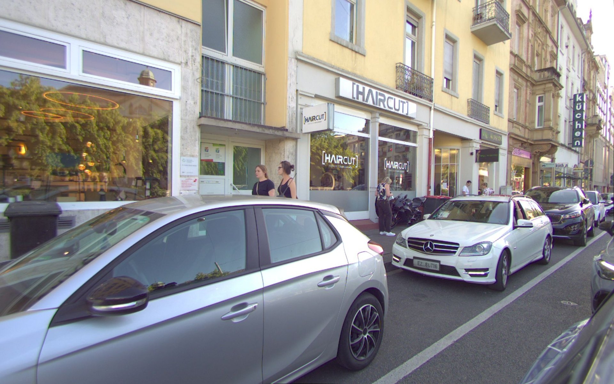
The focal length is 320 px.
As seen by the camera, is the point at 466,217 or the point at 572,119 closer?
the point at 466,217

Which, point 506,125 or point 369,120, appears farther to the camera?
point 506,125

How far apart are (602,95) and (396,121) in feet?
162

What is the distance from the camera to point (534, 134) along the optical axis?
69.5 ft

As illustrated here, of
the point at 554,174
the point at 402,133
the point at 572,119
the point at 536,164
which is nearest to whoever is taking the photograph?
the point at 402,133

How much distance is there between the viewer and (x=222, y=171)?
296 inches

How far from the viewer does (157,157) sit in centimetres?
729

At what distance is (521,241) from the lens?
537cm

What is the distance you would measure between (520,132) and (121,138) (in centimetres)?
2053

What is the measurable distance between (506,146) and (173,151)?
1820 cm

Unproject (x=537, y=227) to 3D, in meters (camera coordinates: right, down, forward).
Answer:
(4.38, 0.69, 5.95)

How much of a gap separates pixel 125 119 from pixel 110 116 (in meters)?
1.87

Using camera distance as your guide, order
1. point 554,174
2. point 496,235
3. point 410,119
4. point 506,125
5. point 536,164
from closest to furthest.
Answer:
point 496,235, point 410,119, point 506,125, point 536,164, point 554,174

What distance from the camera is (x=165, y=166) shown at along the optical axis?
6.78m

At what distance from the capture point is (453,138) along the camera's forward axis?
50.0 feet

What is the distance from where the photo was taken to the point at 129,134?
9293 millimetres

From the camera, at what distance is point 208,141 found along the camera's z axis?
7.28 m

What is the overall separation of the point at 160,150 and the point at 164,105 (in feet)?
3.18

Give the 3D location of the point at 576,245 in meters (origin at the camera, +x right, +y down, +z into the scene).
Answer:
(7.43, 1.50, 8.62)

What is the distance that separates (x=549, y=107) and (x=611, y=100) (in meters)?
45.3

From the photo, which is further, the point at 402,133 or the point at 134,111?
the point at 402,133

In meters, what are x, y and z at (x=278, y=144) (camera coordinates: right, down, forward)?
(-0.62, -1.06, 7.95)

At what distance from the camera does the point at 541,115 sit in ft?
71.5
